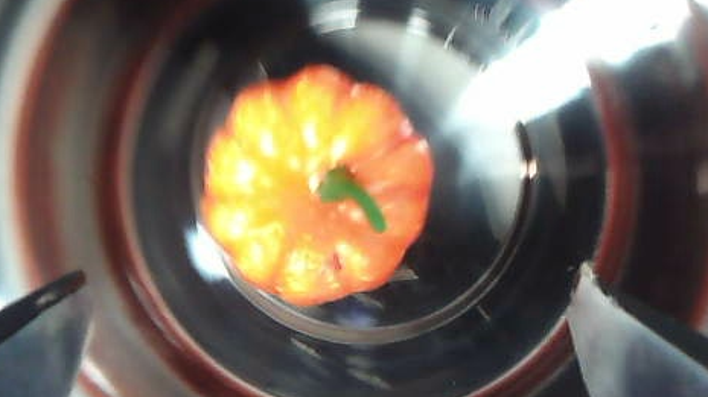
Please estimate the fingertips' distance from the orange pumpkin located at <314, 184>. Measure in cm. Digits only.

7.5

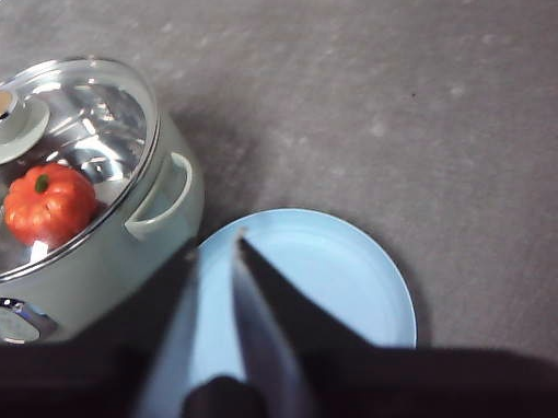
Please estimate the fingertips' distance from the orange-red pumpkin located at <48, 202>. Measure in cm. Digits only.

32.7

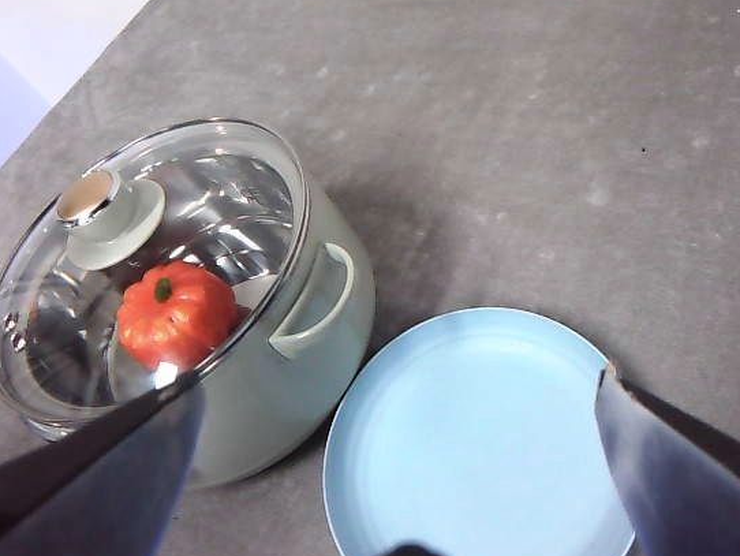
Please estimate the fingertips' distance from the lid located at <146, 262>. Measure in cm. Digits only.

40.3

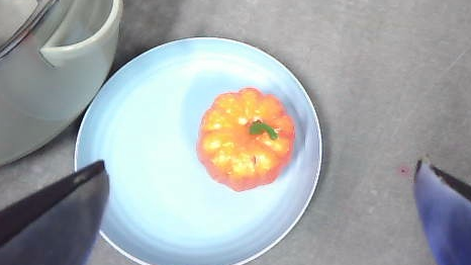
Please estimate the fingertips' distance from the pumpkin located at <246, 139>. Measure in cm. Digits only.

21.5

